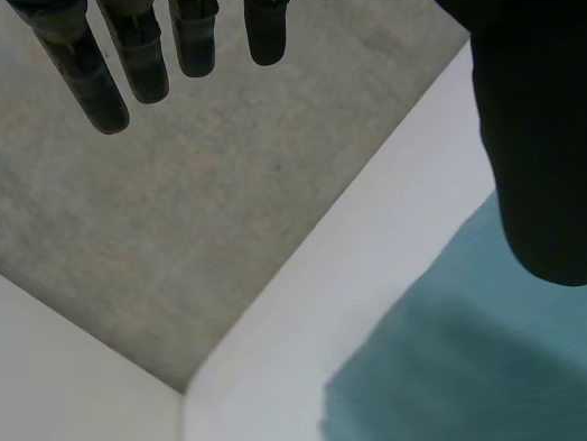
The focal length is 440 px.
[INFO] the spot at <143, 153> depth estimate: 60.7 centimeters
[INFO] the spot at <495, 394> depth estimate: 24.1 centimeters
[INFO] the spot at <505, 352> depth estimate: 25.4 centimeters
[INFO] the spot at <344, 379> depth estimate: 35.7 centimeters
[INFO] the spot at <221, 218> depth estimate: 64.3 centimeters
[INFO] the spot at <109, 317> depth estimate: 62.7 centimeters
